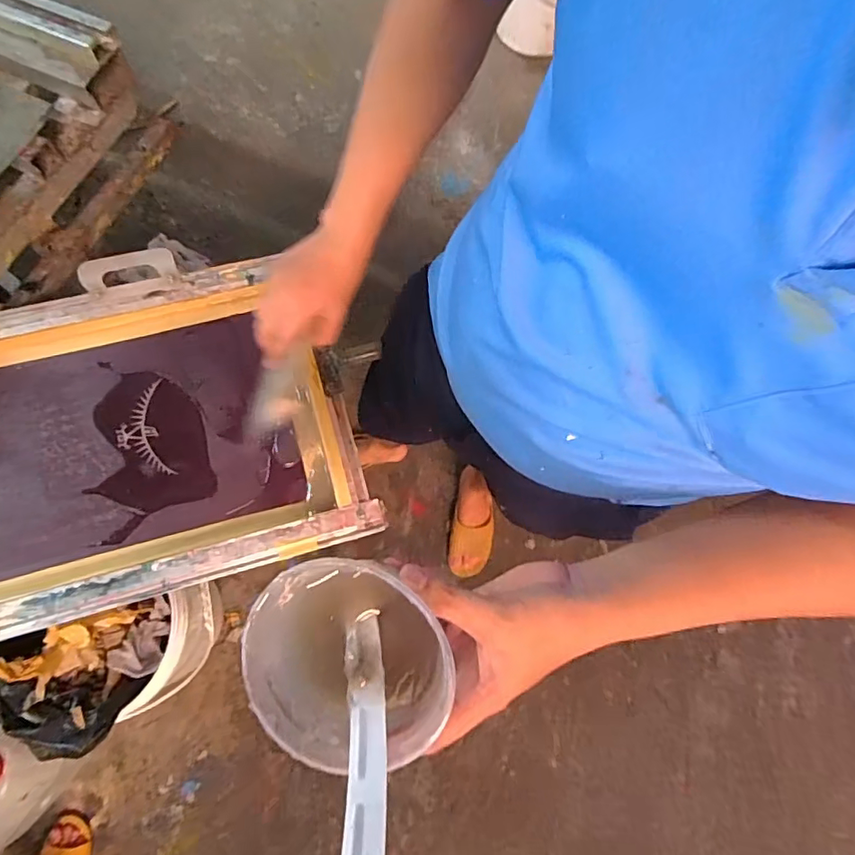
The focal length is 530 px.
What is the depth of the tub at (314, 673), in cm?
33.4
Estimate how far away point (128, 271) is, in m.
0.685
